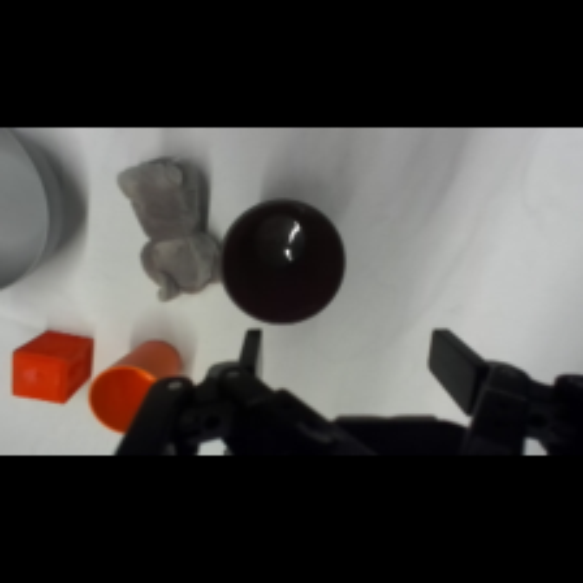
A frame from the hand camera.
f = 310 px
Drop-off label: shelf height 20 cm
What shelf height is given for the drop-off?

The drop-off shelf height is 20 cm.

Estimate the camera's range to the surface at (40, 352). Use centimetres. Tell me briefly.

I'd estimate 33.5 cm.

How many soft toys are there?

Just one

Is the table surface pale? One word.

Yes

Find the depth of the spot near (282, 258). Use centimetres. Tell me briefly.

Estimated at 36.1 cm.

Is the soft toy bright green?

No, the soft toy is grey.

I'm wondering how far the spot near (282, 258) is from the surface at (40, 352). Use centimetres. Tell me briefly.

Close to 27.8 cm.

